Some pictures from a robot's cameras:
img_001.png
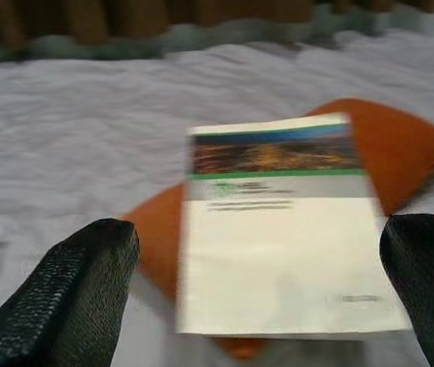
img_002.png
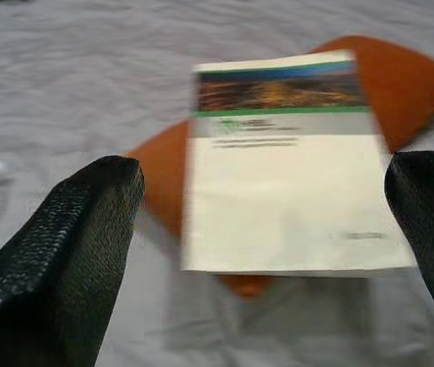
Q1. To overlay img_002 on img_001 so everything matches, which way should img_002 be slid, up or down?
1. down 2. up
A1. 1. down

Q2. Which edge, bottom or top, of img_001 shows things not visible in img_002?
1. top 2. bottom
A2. 1. top

